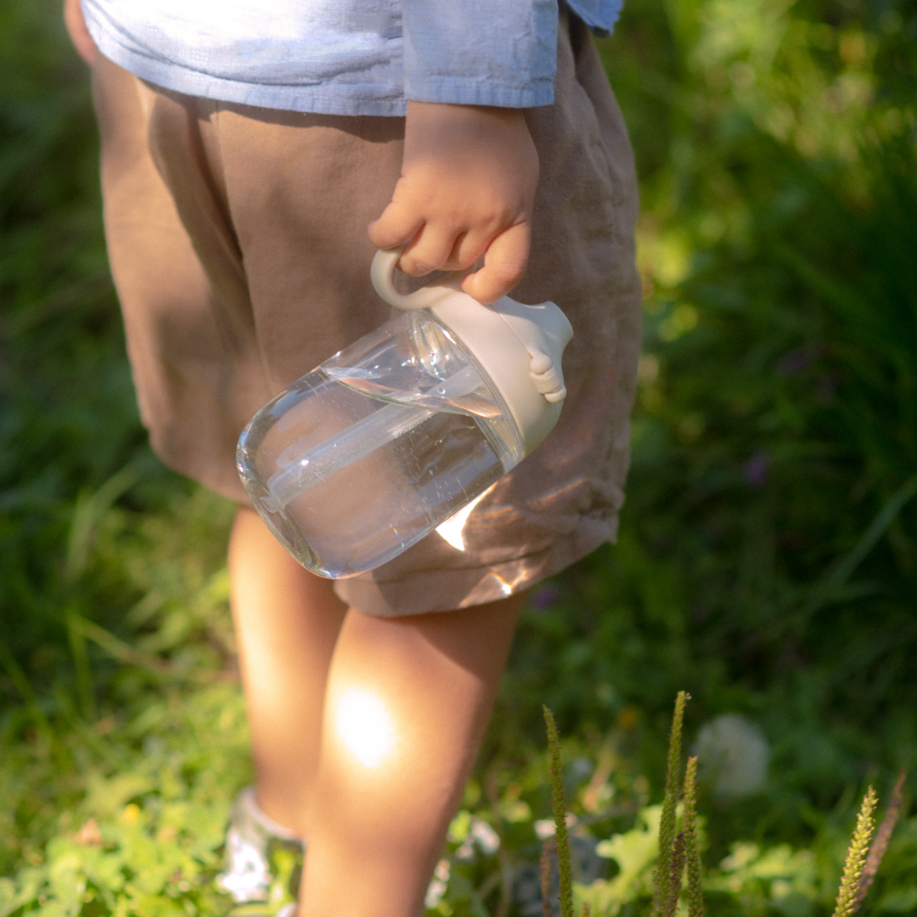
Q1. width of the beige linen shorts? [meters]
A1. 0.233 metres

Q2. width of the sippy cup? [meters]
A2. 0.079 metres

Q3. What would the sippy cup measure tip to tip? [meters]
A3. 0.148 metres

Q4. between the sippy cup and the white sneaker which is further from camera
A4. the white sneaker

